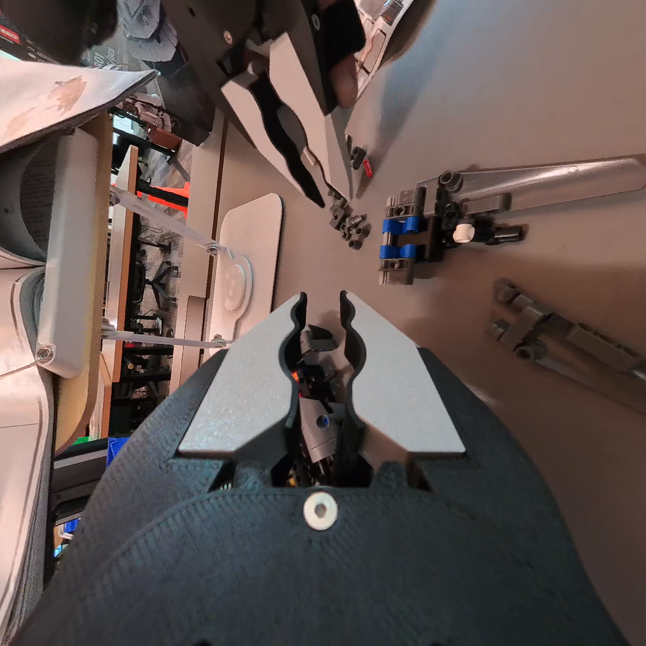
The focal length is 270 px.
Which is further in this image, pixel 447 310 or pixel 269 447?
pixel 447 310

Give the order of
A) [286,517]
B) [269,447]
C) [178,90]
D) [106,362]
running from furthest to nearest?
1. [106,362]
2. [178,90]
3. [269,447]
4. [286,517]

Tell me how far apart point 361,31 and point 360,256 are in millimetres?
130

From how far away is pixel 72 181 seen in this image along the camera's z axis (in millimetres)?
217

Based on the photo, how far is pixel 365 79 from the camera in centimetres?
22.2

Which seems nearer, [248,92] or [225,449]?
[225,449]

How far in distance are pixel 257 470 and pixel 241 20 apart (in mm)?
205

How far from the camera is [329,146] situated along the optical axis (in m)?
0.177

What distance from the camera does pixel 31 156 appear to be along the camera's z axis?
0.195 metres

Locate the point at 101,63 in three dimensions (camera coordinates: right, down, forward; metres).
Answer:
(-0.309, -0.362, 0.378)

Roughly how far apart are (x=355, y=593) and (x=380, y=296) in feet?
0.573

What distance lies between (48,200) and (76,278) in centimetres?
7.6

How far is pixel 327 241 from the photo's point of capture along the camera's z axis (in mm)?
245

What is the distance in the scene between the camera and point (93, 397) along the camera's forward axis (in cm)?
21.0

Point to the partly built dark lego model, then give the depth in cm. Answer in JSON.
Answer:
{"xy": [316, 412], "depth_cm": 18.2}

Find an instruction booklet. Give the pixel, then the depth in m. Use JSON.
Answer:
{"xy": [52, 94], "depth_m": 0.252}

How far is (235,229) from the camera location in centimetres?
38.0

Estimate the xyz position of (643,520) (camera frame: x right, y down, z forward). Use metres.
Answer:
(0.124, 0.076, 0.105)

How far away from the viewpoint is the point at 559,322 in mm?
123

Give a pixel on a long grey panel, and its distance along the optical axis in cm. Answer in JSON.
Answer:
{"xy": [559, 174], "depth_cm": 12.2}
